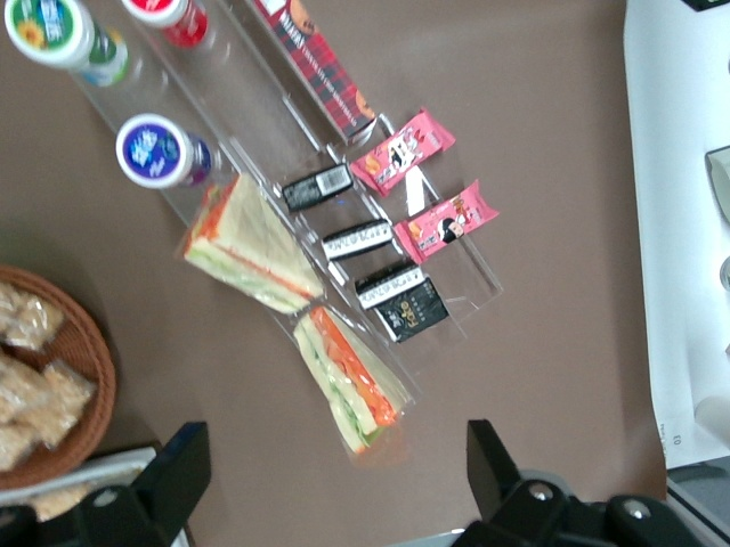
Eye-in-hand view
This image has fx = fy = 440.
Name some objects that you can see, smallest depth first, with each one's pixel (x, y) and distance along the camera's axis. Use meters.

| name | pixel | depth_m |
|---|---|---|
| white round-lidded bottle | [61, 34] | 0.323 |
| wrapped sandwich | [236, 237] | 0.342 |
| white round-lidded bottle | [153, 150] | 0.343 |
| wrapped sandwich | [365, 398] | 0.389 |
| black small box | [313, 189] | 0.445 |
| red plaid box | [289, 21] | 0.445 |
| pink candy packet | [381, 169] | 0.524 |
| wrapped bread | [26, 320] | 0.525 |
| wrapped bread | [22, 389] | 0.526 |
| pink candy packet | [421, 237] | 0.541 |
| clear plastic display rack | [237, 90] | 0.543 |
| wrapped bread | [53, 419] | 0.548 |
| brown wicker basket | [79, 341] | 0.564 |

